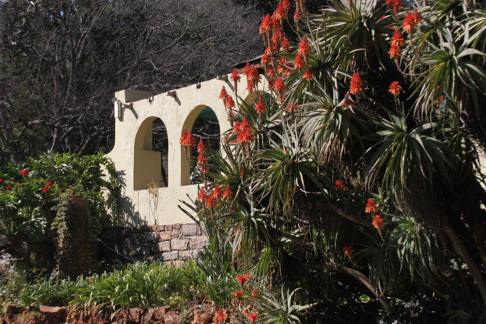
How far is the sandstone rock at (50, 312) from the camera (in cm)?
810.2
